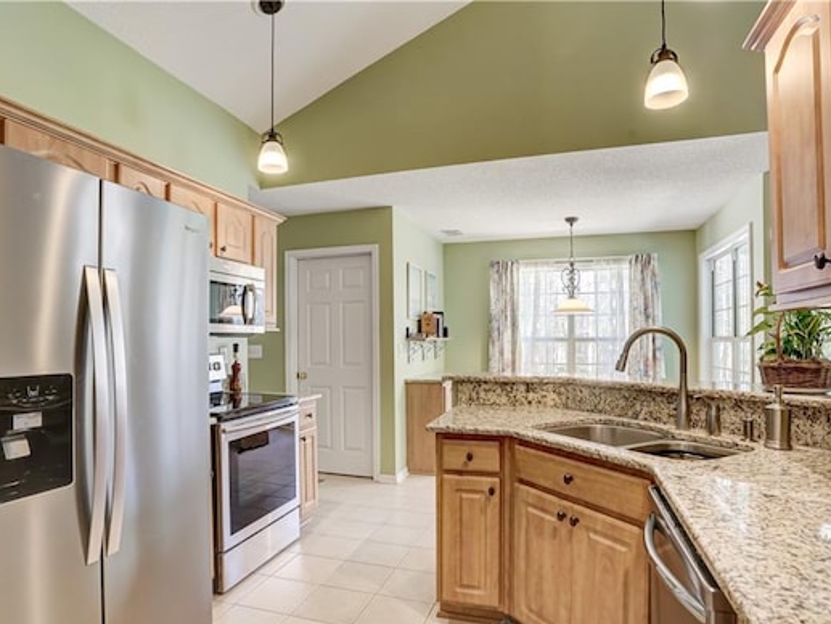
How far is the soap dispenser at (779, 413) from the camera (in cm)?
170.6
